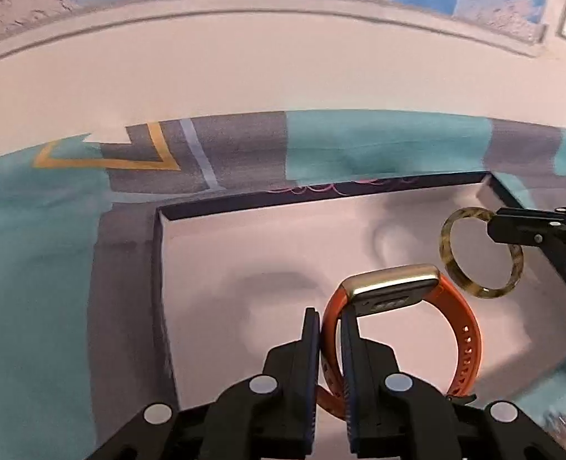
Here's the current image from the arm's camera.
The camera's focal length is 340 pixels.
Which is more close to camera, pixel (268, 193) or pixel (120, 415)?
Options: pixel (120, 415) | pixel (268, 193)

pixel (120, 415)

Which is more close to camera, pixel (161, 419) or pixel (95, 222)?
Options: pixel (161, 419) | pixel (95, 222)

pixel (161, 419)

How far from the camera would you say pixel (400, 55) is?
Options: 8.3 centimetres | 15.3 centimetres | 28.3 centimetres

28.3 centimetres

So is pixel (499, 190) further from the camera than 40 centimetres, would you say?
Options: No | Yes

No

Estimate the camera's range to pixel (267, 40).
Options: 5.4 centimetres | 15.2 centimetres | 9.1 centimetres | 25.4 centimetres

25.4 centimetres

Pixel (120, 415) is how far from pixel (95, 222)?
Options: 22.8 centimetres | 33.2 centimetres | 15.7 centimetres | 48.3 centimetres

15.7 centimetres

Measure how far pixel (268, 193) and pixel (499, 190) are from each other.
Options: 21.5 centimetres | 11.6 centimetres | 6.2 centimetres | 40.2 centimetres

21.5 centimetres

